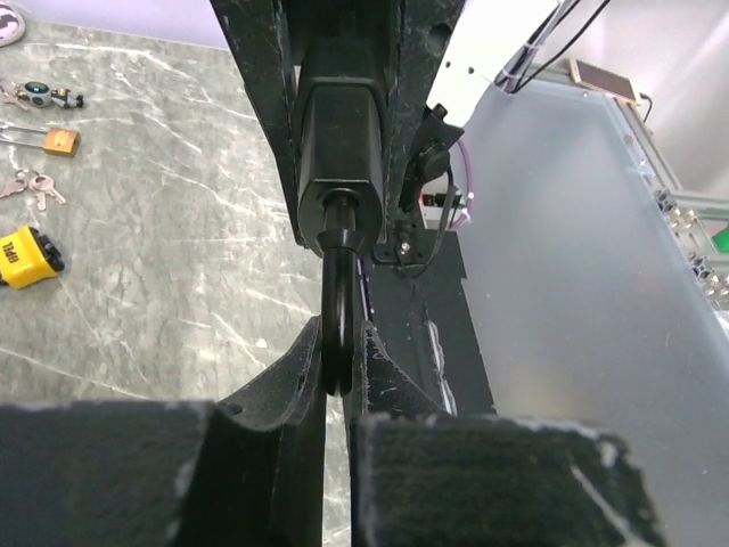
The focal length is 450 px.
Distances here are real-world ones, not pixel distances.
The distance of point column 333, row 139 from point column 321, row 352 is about six centimetres.
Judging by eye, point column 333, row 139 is twelve centimetres from the camera.
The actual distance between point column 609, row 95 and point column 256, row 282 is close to seventy-six centimetres.
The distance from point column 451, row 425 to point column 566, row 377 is fifty-two centimetres.
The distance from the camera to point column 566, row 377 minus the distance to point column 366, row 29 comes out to thirty-five centimetres.
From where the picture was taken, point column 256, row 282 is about forty-five centimetres away.
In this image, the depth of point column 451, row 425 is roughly three centimetres.
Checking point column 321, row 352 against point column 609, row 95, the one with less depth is point column 321, row 352.
